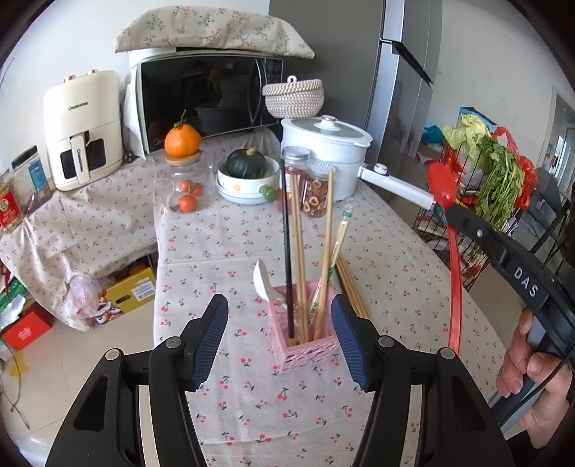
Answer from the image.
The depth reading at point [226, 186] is forty-eight centimetres.
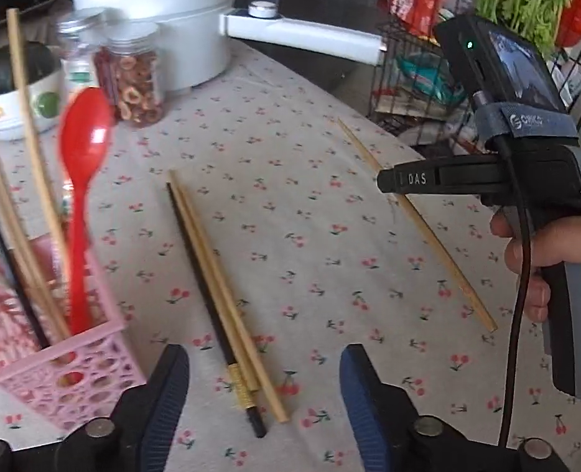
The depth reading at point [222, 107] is forty-seven centimetres.
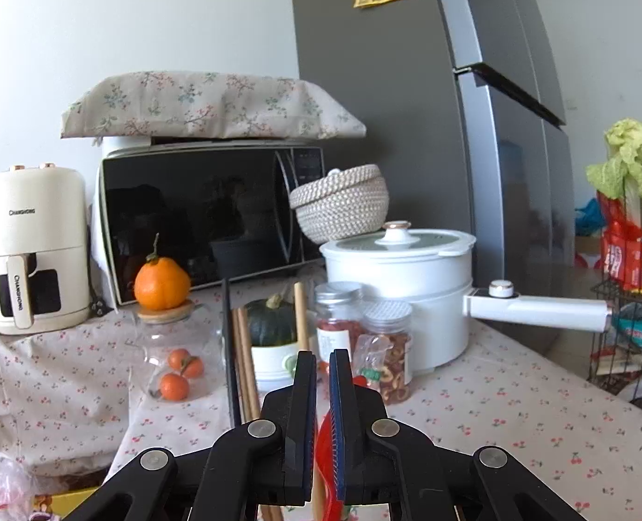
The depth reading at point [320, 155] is seventy-two centimetres.
